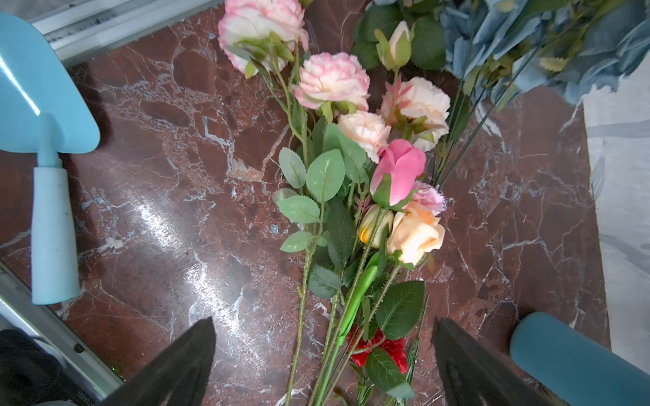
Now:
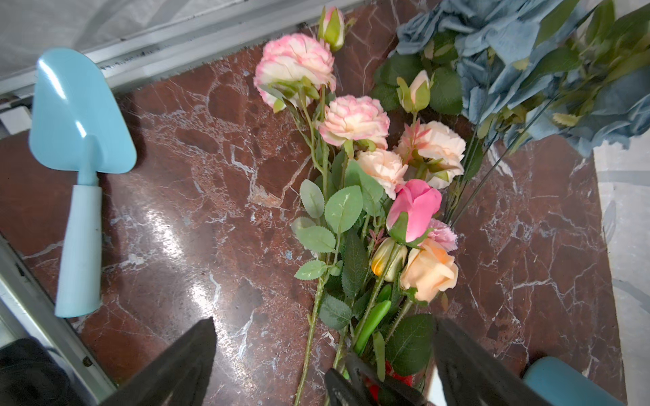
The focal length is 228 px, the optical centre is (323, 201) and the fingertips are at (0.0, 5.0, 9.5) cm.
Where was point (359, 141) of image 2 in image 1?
[338, 104]
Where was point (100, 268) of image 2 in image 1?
[76, 254]
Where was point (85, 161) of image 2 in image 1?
[43, 142]
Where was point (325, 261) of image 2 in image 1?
[311, 232]
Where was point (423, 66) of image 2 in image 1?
[402, 16]
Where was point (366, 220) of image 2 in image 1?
[352, 188]
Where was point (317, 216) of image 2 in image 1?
[299, 186]
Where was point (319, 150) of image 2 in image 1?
[296, 116]
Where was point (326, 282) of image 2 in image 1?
[314, 253]
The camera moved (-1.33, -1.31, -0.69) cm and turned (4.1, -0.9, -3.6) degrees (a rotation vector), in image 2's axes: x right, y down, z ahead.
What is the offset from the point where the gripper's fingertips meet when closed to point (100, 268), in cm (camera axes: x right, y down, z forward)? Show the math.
Match in image 1: (76, 254)
Lens distortion: small
Without the rotation = (76, 254) rotated by (-4.1, 0.9, 3.6) degrees = (76, 255)
Shift in x = 76 − 100 = -24 px
Pixels from centre = 76 − 323 = -247 px
Depth = (focal length × move right − pixels from centre × move ahead) ÷ shift = (228 × (-1.33) − (-247) × (-0.69)) ÷ (-24) = (-303.24 − 170.43) ÷ (-24) = -473.67 ÷ (-24) = 19.7 cm
Right of the camera ≈ -19.4 cm
Down from the camera ≈ 5.4 cm
Offset = (right, down, depth) − fingertips = (-19.4, 5.4, 19.7) − (0.0, 5.0, 9.5) = (-19.4, 0.4, 10.2) cm
Between the fingers? no
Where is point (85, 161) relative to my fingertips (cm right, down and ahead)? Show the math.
Match in image 1: (43, 142)
Lens distortion: small
Without the rotation = (43, 142) rotated by (-4.1, 0.9, 3.6) degrees = (60, 143)
Shift in x = 60 − 85 = -25 px
Pixels from centre = 60 − 323 = -263 px
Depth = (focal length × move right − pixels from centre × move ahead) ÷ shift = (228 × (-1.33) − (-263) × (-0.69)) ÷ (-25) = (-303.24 − 181.47) ÷ (-25) = -484.71 ÷ (-25) = 19.4 cm
Right of the camera ≈ -20.4 cm
Down from the camera ≈ -3.2 cm
Offset = (right, down, depth) − fingertips = (-20.4, -3.2, 19.4) − (0.0, 5.0, 9.5) = (-20.4, -8.2, 9.9) cm
Between the fingers? no
